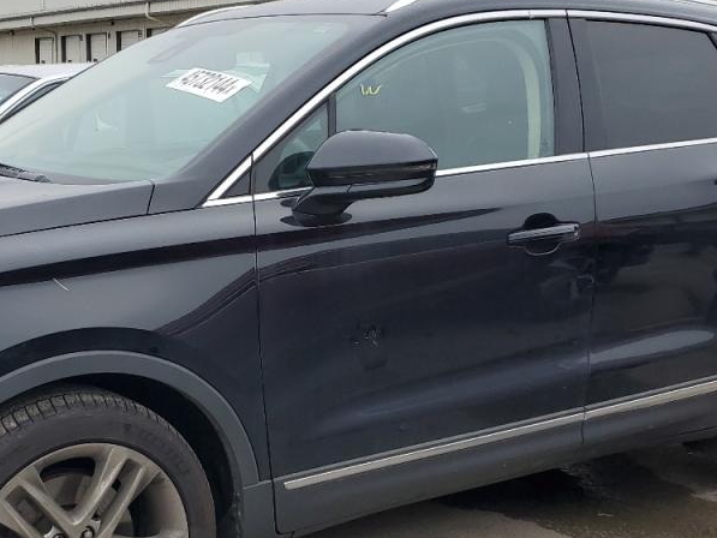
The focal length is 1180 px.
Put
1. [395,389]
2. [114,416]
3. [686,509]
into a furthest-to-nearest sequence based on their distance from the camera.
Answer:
[686,509] → [395,389] → [114,416]

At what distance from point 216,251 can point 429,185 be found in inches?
26.5

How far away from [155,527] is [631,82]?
6.98 feet

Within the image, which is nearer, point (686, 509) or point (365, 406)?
point (365, 406)

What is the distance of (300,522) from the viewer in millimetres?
3188

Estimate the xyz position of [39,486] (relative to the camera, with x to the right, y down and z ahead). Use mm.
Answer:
(-752, 514, 2710)

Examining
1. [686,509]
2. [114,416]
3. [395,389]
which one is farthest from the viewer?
[686,509]

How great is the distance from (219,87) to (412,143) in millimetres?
673

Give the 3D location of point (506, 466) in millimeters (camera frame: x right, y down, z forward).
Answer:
(440, 595, 3596)

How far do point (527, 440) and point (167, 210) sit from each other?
1.36 m

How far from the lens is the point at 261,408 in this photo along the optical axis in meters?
3.03

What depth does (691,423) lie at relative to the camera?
4.06m

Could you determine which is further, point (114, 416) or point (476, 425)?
point (476, 425)

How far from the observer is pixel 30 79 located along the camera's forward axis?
8140mm

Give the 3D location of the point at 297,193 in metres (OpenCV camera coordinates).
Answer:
(-0.16, -0.20, 3.13)

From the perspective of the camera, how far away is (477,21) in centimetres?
363

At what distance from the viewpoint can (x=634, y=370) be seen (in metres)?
3.83

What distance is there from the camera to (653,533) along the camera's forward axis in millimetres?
4147

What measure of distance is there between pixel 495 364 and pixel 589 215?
1.81 ft

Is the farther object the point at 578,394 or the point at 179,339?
the point at 578,394

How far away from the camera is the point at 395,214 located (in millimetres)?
3258

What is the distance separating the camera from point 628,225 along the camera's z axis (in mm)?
3747

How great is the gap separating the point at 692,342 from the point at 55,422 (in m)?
2.20
